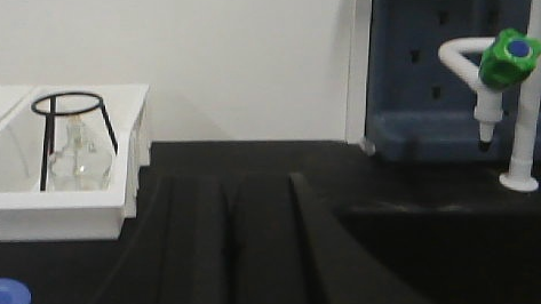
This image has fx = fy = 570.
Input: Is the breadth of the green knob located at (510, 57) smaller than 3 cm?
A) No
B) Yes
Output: A
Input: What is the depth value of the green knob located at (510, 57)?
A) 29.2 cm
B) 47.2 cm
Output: B
